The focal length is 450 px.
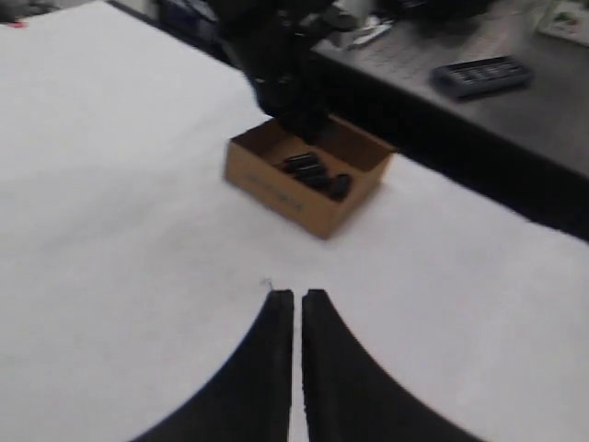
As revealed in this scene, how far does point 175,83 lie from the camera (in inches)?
26.76

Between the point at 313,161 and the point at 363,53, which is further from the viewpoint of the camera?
the point at 363,53

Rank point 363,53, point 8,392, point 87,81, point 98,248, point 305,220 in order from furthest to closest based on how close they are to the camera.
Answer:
point 363,53, point 87,81, point 305,220, point 98,248, point 8,392

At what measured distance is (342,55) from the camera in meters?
0.710

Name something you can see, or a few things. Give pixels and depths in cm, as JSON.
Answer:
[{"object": "box", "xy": [275, 193], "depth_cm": 49.6}]

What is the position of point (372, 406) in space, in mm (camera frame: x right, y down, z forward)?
(11, 31, 69)

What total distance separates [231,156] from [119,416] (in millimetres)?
277

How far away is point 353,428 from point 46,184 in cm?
50.1

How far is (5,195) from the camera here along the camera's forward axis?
455mm

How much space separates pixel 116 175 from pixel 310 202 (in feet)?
0.737

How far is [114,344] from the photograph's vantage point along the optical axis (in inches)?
14.49

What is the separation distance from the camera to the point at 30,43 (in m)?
0.678

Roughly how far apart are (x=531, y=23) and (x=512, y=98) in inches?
17.63

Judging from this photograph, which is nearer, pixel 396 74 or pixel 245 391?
pixel 245 391

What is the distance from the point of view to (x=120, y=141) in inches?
21.87

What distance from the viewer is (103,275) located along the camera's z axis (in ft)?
1.350

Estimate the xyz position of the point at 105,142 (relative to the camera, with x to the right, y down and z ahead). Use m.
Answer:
(-0.235, -0.071, 0.548)

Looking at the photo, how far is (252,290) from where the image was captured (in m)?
0.437
